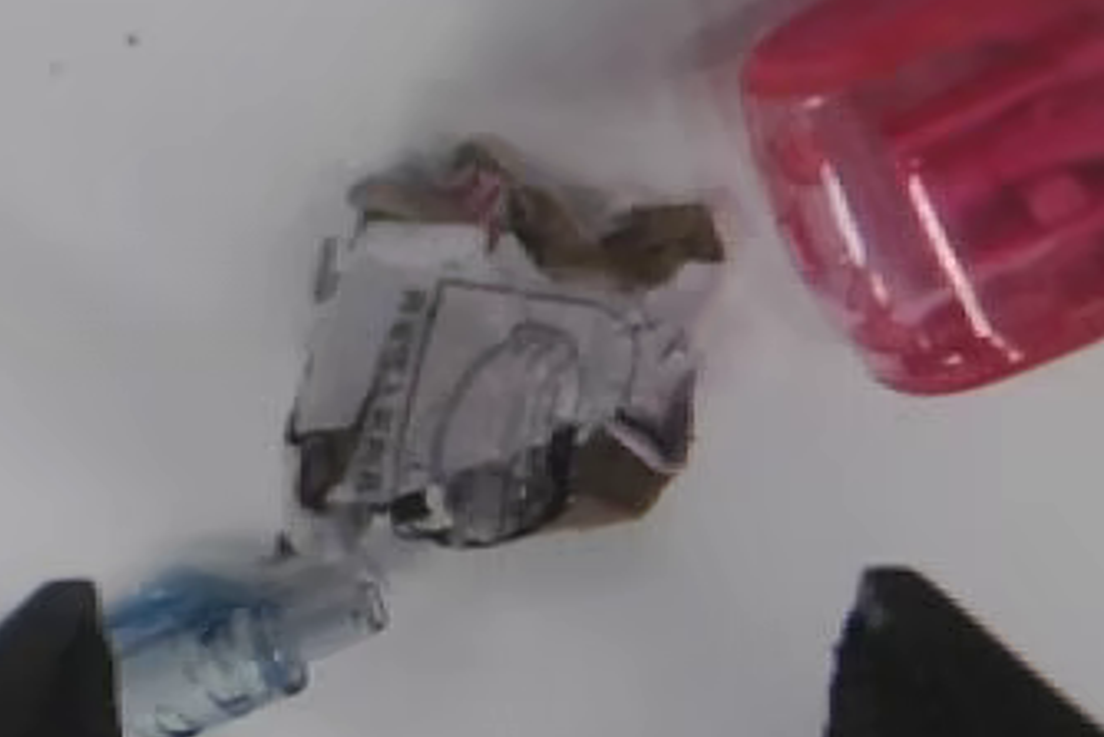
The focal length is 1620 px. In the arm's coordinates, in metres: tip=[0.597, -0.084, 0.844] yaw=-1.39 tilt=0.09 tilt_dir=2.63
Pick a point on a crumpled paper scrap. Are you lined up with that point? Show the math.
Crumpled paper scrap: pixel (480, 385)
Where the gripper would land: (471, 457)
Offset right in the image ≈ 0.000 m
Offset up in the image ≈ 0.006 m
Image right, in the arm's axes = (cos(yaw), sin(yaw)) = (cos(-1.39), sin(-1.39)) = (0.180, -0.984)
Image up, in the arm's axes = (-sin(yaw), cos(yaw)) = (0.984, 0.180)
Move = offset right * image right + offset up * image up = 0.000 * (0.180, -0.984) + 0.006 * (0.984, 0.180) = (0.006, 0.001) m
New position = tip + move = (0.597, -0.084) + (0.006, 0.001) = (0.603, -0.083) m
Length of the move = sqrt(0.006^2 + 0.001^2) = 0.006 m
Lined up (within 0.02 m)? 0.006 < 0.02, so yes
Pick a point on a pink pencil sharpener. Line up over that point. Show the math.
Pink pencil sharpener: pixel (1003, 156)
Where the gripper would land: (471, 457)
Offset right in the image ≈ 0.046 m
Offset up in the image ≈ 0.022 m
Image right, in the arm's axes = (cos(yaw), sin(yaw)) = (cos(-1.39), sin(-1.39)) = (0.180, -0.984)
Image up, in the arm's axes = (-sin(yaw), cos(yaw)) = (0.984, 0.180)
Move = offset right * image right + offset up * image up = 0.046 * (0.180, -0.984) + 0.022 * (0.984, 0.180) = (0.030, -0.041) m
New position = tip + move = (0.597, -0.084) + (0.030, -0.041) = (0.627, -0.125) m
Length of the move = sqrt(0.030^2 + (-0.041)^2) = 0.051 m
Lined up already (within 0.02 m)? 0.051 >= 0.02, so no
